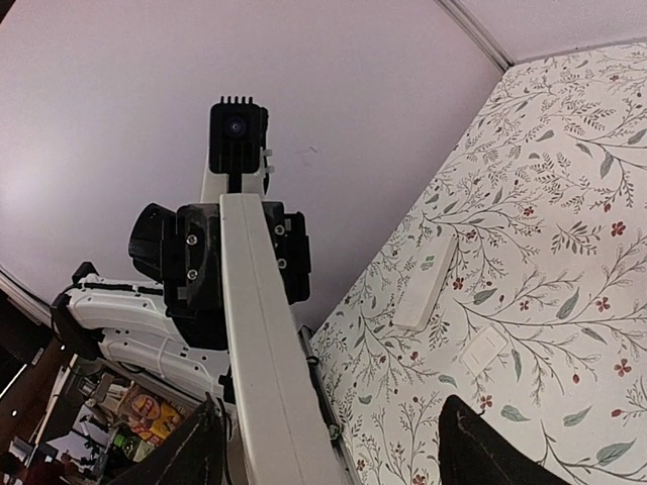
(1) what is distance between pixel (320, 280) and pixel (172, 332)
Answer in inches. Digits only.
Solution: 14.3
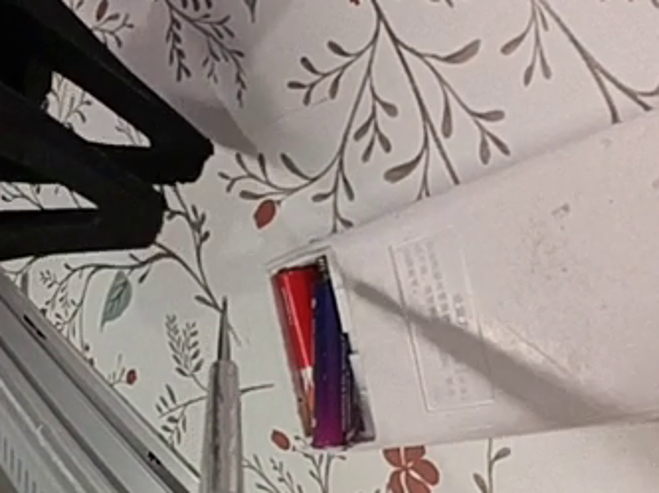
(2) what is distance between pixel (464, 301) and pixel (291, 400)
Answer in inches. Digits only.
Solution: 3.1
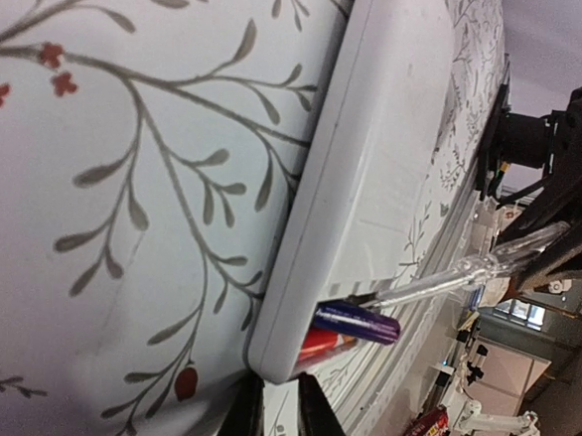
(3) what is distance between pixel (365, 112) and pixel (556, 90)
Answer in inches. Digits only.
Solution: 24.6
